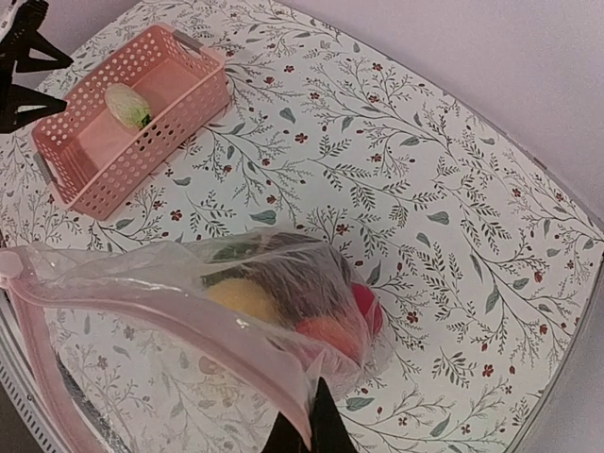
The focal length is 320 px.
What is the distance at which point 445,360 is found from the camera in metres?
0.34

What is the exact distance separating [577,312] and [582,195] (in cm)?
19.9

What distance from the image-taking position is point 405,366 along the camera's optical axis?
1.106 feet

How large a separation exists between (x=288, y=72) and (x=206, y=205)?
0.25 meters

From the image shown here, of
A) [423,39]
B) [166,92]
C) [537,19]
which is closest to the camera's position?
[537,19]

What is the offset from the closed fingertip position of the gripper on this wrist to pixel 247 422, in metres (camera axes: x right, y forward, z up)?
(-0.066, 0.229, -0.178)

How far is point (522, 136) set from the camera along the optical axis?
1.416 ft

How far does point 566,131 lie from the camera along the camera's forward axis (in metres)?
0.35

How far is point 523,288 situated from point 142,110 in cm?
59.2

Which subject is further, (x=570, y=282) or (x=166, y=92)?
(x=166, y=92)

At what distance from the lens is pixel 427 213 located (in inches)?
15.63

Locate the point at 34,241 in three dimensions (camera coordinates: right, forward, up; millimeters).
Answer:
(-442, 400, -27)

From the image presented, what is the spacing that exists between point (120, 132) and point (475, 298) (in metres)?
0.58

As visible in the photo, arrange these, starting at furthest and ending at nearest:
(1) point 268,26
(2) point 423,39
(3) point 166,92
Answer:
(1) point 268,26 → (3) point 166,92 → (2) point 423,39

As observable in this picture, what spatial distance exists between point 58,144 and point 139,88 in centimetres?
17.6

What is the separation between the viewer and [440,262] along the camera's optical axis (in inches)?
14.77

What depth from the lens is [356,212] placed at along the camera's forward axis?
40.0 centimetres

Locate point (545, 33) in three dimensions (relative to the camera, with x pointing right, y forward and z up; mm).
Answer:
(307, 276, 242)

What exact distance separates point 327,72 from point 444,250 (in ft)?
1.07

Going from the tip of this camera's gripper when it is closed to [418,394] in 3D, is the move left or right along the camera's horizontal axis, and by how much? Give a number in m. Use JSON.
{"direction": "right", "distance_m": 0.134}

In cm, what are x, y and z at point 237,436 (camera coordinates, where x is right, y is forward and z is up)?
(-7.7, 31.5, -24.8)

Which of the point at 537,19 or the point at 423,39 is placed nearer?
the point at 537,19

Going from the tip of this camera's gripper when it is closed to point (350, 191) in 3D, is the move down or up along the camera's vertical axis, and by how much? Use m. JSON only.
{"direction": "up", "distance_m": 0.095}

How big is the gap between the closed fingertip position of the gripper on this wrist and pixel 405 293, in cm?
29.9

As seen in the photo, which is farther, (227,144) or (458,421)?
(227,144)

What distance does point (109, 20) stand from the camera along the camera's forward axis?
0.61 metres

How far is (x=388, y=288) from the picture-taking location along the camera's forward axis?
36.8 centimetres
